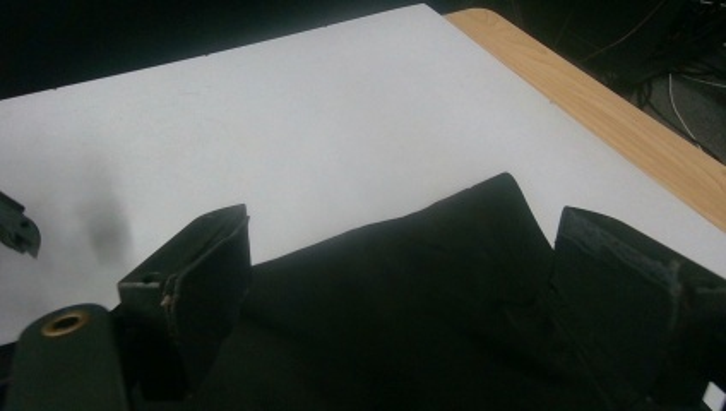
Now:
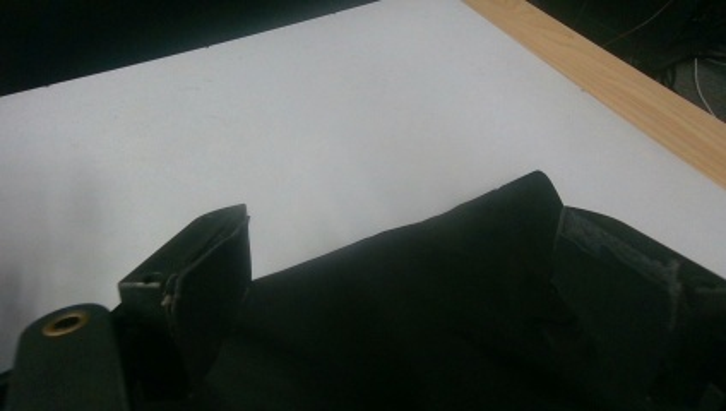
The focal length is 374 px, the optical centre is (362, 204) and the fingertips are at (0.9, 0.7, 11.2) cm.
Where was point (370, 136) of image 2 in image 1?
[358, 139]
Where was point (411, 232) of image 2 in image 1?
[394, 225]
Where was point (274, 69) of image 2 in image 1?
[271, 77]
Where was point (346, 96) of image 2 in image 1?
[337, 103]
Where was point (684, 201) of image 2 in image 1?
[634, 201]
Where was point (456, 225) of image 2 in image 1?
[433, 220]
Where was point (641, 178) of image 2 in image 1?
[598, 181]
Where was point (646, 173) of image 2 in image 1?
[603, 177]
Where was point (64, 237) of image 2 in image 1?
[73, 228]
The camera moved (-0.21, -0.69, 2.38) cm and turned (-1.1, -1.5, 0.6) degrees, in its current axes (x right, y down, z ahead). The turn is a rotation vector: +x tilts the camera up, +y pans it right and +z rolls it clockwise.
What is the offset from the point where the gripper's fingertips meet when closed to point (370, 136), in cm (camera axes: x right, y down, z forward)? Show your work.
Match in image 1: (358, 139)
Lens distortion: small
Corrected for the turn = (358, 139) rotated by (1.1, 1.5, -0.6) degrees = (367, 132)
Disparity in y = 132 - 136 = -4 px, too small to triangulate
Depth: about 26.1 cm
Right of the camera = (x - centre x) * depth / focal length = (370 - 362) * 26.1 / 374 = 0.6 cm
Down from the camera = (y - centre y) * depth / focal length = (136 - 204) * 26.1 / 374 = -4.7 cm
From the fingertips = (right, down, depth) - fingertips = (0.6, -4.7, 26.1) - (0.9, 0.7, 11.2) = (-0.3, -5.4, 14.9) cm
Between the fingers? no
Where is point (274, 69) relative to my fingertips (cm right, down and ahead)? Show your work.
Match in image 1: (271, 77)
Lens distortion: small
Corrected for the turn = (271, 77) rotated by (1.1, 1.5, -0.6) degrees = (279, 71)
Disparity in x = 279 - 274 = 5 px, too small to triangulate
Depth: about 30.7 cm
Right of the camera = (x - centre x) * depth / focal length = (274 - 362) * 30.7 / 374 = -7.2 cm
Down from the camera = (y - centre y) * depth / focal length = (69 - 204) * 30.7 / 374 = -11.1 cm
From the fingertips = (right, down, depth) - fingertips = (-7.2, -11.1, 30.7) - (0.9, 0.7, 11.2) = (-8.1, -11.8, 19.5) cm
Between the fingers? no
